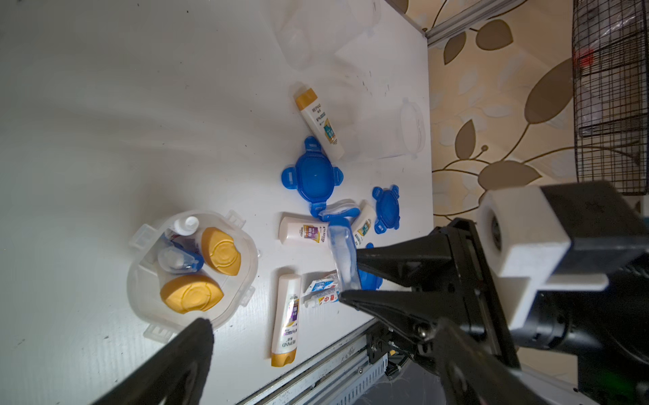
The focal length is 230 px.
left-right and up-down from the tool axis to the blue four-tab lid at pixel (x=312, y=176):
left: 1.9 centimeters / down: 4.8 centimeters
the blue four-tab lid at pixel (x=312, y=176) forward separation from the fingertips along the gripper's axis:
29.9 centimeters
